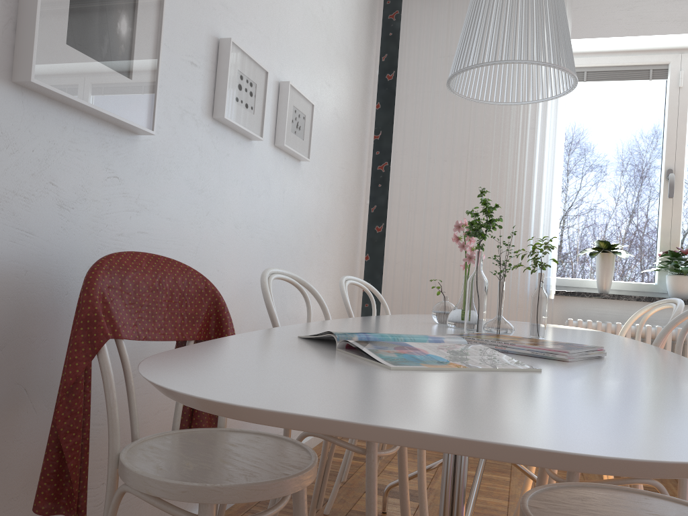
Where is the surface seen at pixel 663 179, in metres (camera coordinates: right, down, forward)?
(1.93, -0.54, 3.60)

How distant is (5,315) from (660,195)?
358 centimetres

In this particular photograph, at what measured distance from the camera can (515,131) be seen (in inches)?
140

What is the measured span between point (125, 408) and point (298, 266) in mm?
1311

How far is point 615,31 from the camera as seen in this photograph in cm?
351

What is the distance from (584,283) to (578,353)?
9.08 feet

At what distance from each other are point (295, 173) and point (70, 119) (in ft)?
4.64

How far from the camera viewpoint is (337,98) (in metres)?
3.25

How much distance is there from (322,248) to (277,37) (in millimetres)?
1105

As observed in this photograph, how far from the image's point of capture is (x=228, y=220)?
85.2 inches

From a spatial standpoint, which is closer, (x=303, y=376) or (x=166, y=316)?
(x=303, y=376)

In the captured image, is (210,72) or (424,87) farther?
(424,87)

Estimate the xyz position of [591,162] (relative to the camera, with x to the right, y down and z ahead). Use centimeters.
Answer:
(156, -67, 375)

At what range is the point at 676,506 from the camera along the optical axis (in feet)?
3.71

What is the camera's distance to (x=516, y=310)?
11.6 feet

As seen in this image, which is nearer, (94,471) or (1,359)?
(1,359)

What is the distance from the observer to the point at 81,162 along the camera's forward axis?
4.74ft

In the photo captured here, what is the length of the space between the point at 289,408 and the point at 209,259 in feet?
5.17

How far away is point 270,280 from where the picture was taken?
179 cm

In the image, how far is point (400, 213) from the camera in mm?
3750

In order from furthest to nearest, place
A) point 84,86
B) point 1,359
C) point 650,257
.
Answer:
1. point 650,257
2. point 84,86
3. point 1,359

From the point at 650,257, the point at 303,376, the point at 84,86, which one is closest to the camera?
the point at 303,376

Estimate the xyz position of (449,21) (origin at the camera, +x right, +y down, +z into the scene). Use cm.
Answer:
(67, -155, 375)
